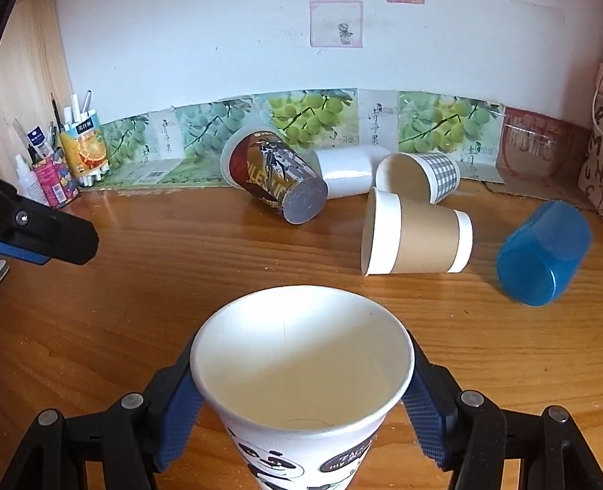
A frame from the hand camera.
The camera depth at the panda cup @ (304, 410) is 11.6 cm.
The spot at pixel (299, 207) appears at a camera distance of 31.9 cm.
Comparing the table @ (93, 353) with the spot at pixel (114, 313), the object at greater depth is the spot at pixel (114, 313).
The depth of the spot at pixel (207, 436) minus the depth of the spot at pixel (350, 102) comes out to -25.2 cm.
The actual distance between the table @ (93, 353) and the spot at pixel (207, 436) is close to 13.3 cm.
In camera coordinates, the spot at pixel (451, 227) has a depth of 22.6 cm.
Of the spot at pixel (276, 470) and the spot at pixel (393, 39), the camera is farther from the spot at pixel (393, 39).
